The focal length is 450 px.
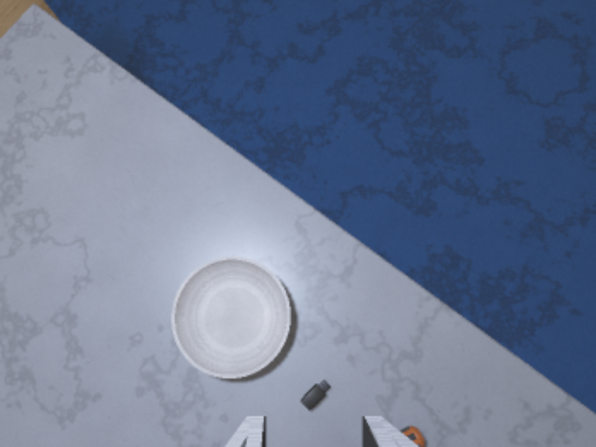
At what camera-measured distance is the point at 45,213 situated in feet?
1.409

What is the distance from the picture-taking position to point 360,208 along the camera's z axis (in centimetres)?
132.5

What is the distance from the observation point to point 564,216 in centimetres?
129.5

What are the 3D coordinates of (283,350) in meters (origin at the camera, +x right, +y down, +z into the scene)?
(-0.013, 0.110, 0.387)

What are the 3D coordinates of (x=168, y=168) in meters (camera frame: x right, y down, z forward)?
(-0.126, -0.052, 0.436)

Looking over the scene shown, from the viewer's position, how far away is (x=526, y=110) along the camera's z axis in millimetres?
1381

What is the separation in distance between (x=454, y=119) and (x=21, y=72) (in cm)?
118.9

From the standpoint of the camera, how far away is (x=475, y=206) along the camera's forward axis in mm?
1312

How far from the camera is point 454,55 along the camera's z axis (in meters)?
1.438

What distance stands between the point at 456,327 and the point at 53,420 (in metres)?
0.358

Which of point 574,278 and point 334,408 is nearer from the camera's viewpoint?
point 334,408

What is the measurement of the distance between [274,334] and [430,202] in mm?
1030

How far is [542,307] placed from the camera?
1.233 m

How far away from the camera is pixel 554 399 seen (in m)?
0.370

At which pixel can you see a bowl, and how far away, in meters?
(230,317), 0.392 meters

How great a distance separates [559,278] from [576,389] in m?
0.284

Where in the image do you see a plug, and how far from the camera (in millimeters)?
(315, 394), 369 millimeters
